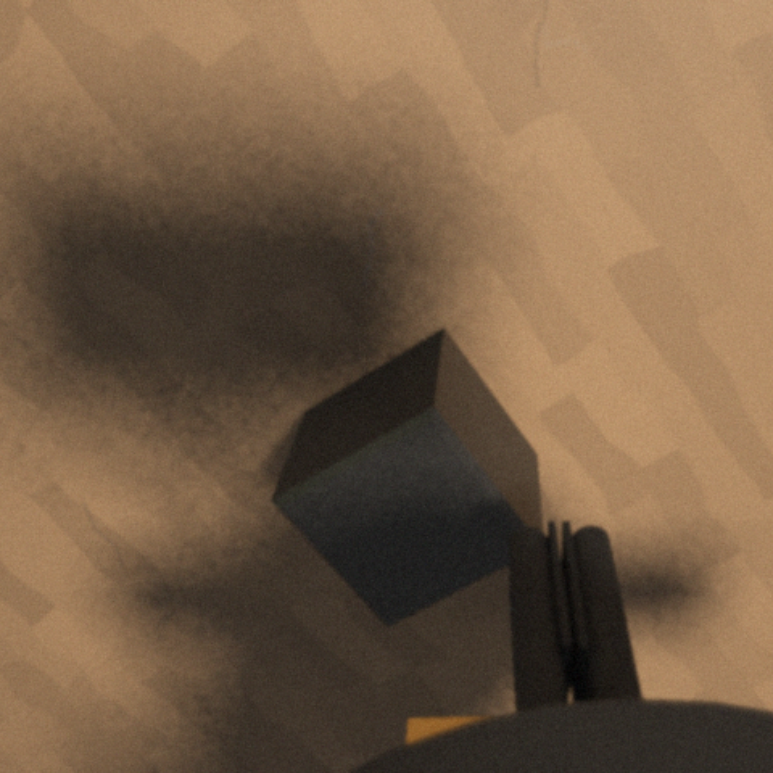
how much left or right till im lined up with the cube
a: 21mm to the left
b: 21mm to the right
a: 21mm to the left
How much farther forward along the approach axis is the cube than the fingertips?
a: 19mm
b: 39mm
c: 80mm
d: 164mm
a: 19mm
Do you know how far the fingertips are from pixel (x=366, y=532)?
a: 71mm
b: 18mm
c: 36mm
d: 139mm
c: 36mm
